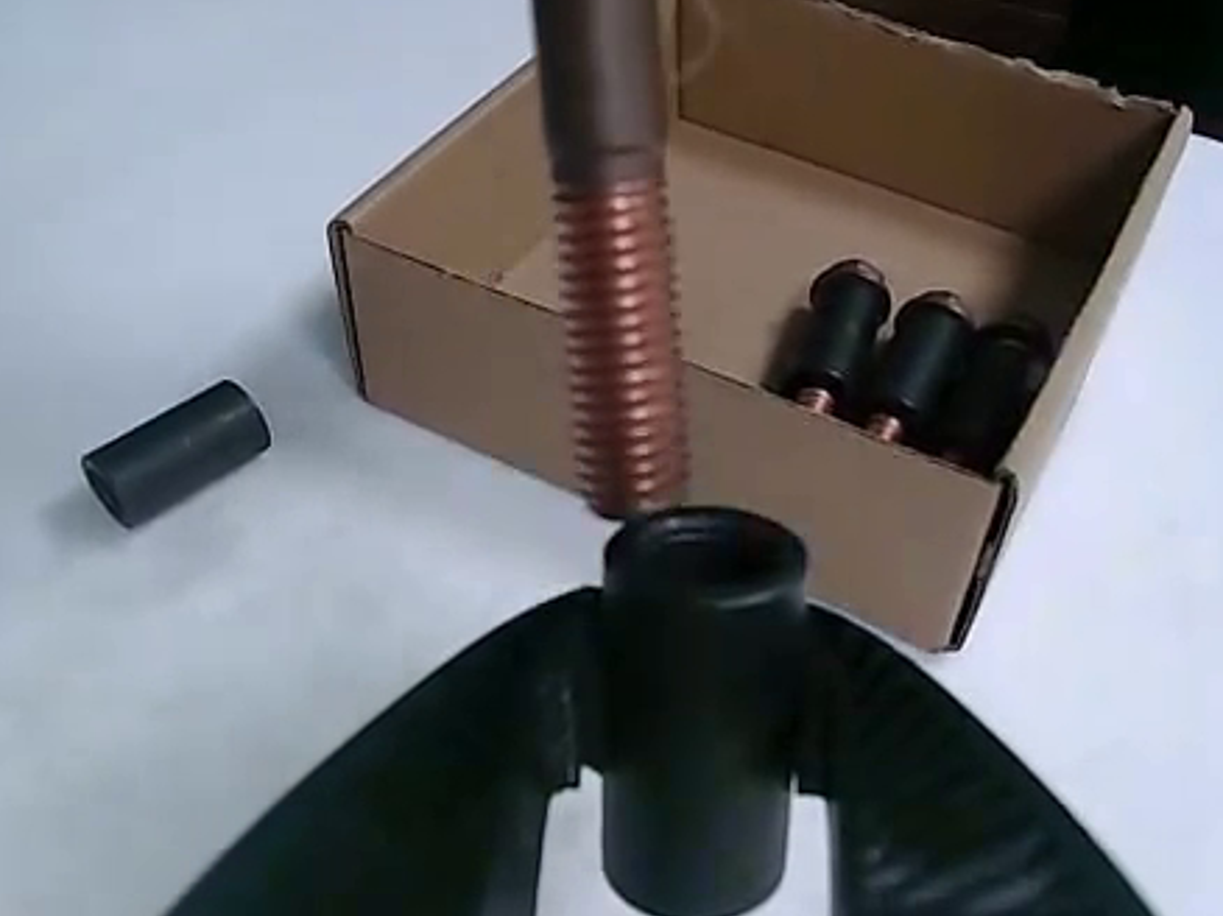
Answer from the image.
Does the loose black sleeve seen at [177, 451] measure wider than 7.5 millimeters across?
yes
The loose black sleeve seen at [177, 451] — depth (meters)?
around 0.267 meters
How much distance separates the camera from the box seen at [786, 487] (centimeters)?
around 25.5 centimeters
